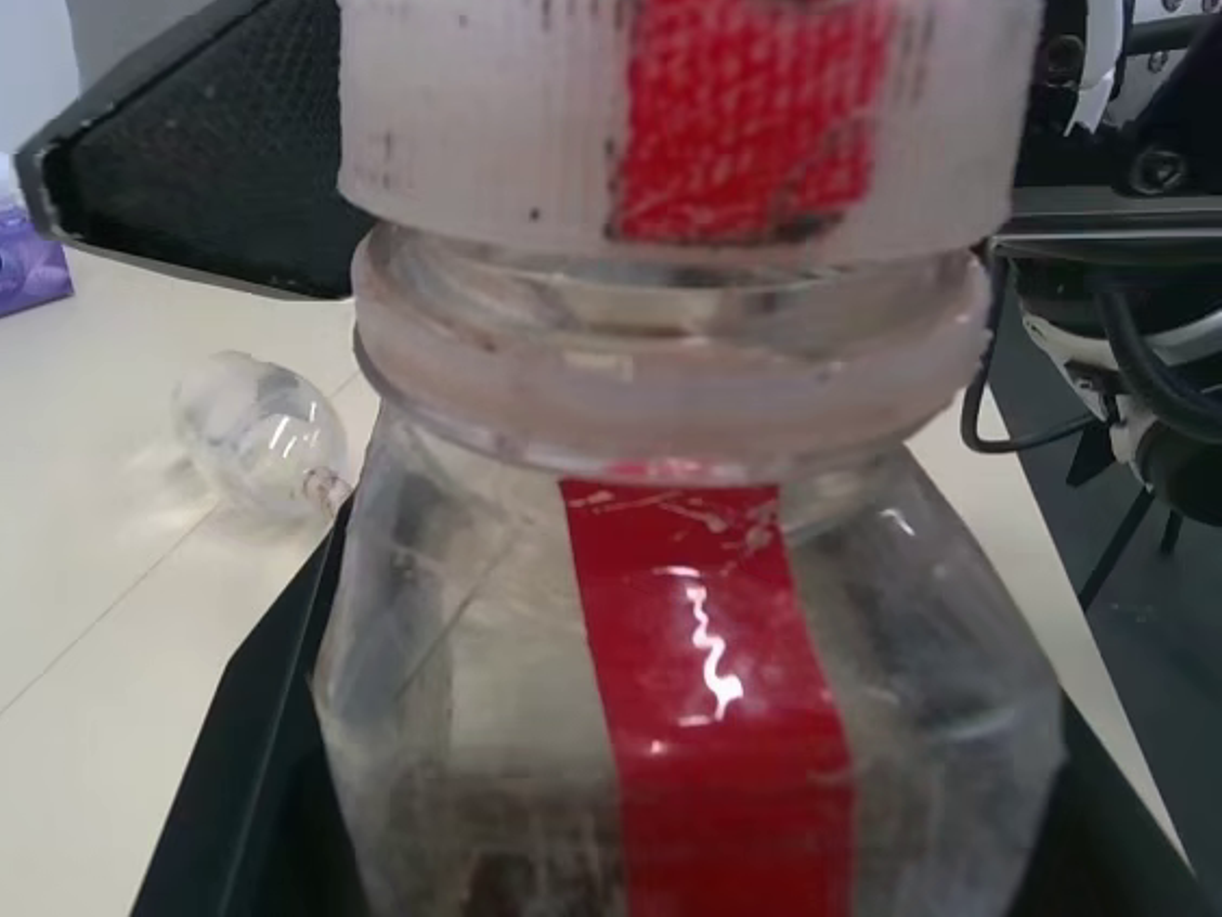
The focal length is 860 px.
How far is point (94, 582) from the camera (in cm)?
36.1
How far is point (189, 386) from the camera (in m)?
0.389
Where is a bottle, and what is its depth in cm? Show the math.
Position in the image: (256, 428)
Opposite edges: (224, 492), (307, 381)
Span in pixels = √((307 − 224)² + (492 − 381)²) = 139 px
Real span ≈ 6.2 cm
Depth = focal length × real span ÷ span in pixels = 860 × 6.2 ÷ 139 = 38.4 cm
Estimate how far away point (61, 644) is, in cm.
32.9
